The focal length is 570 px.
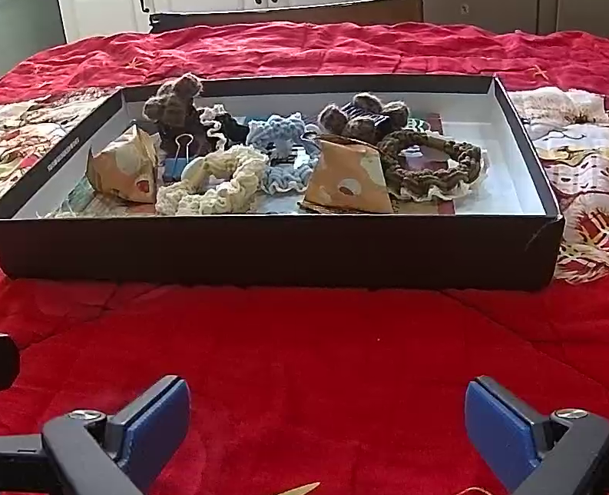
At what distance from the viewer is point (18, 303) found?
296 millimetres

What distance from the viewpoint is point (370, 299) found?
0.911ft

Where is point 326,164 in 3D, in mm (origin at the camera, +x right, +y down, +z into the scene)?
(12, -46, 319)

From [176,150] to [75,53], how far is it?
443mm

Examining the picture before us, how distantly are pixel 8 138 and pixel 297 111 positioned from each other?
0.303m

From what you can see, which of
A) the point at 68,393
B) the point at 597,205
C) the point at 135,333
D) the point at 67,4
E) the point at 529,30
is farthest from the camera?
the point at 67,4

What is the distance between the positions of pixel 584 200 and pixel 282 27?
0.483 m

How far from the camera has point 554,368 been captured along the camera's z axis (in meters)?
0.226

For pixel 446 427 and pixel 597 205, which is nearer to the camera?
pixel 446 427

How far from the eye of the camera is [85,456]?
77 millimetres

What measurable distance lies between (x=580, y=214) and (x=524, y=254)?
0.081 metres

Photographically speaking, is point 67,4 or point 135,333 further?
point 67,4

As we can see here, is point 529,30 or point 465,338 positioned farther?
point 529,30

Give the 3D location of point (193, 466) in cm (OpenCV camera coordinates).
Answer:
(-4.3, 8.3, 20.4)

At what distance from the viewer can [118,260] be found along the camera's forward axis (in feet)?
0.972

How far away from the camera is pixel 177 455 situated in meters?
0.208

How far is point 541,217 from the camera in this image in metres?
0.248

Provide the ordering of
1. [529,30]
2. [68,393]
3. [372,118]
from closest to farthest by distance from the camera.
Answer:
1. [68,393]
2. [372,118]
3. [529,30]

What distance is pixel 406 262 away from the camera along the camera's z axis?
27.2 centimetres

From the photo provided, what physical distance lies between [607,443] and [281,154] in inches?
12.74

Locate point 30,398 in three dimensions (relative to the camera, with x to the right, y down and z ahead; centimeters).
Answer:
(-12.7, 6.9, 23.7)

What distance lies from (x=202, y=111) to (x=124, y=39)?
412 millimetres

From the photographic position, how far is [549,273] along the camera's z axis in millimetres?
264
